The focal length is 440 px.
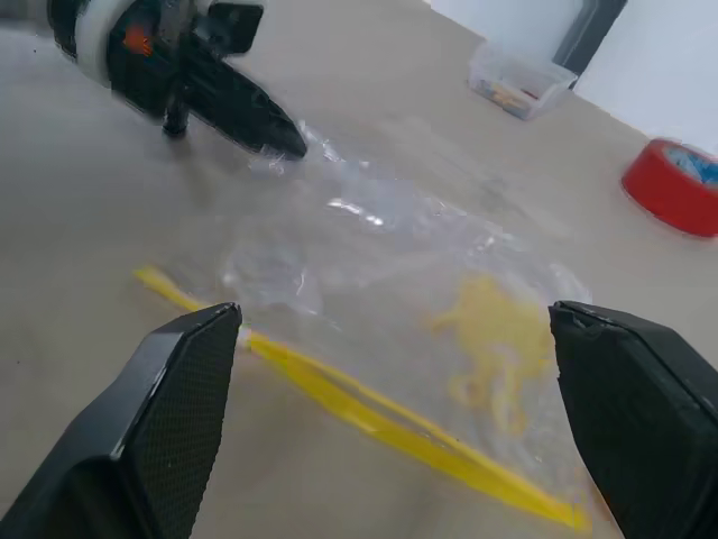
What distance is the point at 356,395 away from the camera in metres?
0.197

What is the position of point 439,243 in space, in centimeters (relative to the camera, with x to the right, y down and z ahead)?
(5.4, -1.9, 28.6)

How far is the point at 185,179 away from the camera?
266 millimetres

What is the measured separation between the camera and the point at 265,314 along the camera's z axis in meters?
0.213

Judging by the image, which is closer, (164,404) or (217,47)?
(164,404)

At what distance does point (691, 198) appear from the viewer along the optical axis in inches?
16.51

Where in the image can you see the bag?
(393,246)

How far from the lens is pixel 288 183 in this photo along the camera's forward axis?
28.6 centimetres

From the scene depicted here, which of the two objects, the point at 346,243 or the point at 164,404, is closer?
the point at 164,404

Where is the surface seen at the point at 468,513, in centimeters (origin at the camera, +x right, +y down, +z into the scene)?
(4.4, 9.4, 17.2)

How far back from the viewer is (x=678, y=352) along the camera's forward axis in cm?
6.7

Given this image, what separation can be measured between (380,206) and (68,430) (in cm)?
25.3

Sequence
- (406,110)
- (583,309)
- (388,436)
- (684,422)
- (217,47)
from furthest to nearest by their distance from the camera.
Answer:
(406,110) → (217,47) → (388,436) → (583,309) → (684,422)

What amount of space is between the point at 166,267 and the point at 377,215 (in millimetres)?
133

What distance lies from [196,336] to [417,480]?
5.28 inches

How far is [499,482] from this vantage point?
0.186m

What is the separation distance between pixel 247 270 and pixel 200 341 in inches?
6.07

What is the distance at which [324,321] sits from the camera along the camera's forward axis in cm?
22.0
